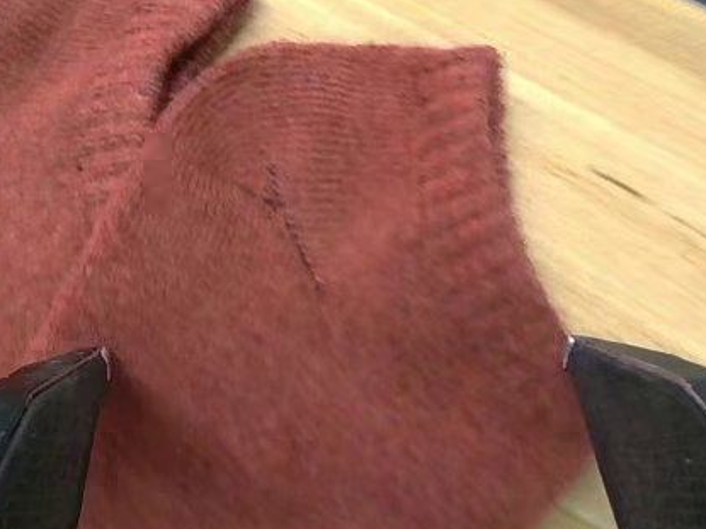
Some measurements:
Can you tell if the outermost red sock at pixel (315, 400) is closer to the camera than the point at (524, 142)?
Yes.
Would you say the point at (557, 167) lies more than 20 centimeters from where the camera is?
No.
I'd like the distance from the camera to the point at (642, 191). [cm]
Around 13.5 centimeters.
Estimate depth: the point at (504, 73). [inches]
Around 5.5 inches.
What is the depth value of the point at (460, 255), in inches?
Around 4.4 inches.
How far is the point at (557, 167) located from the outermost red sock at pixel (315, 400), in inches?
Around 2.7 inches.
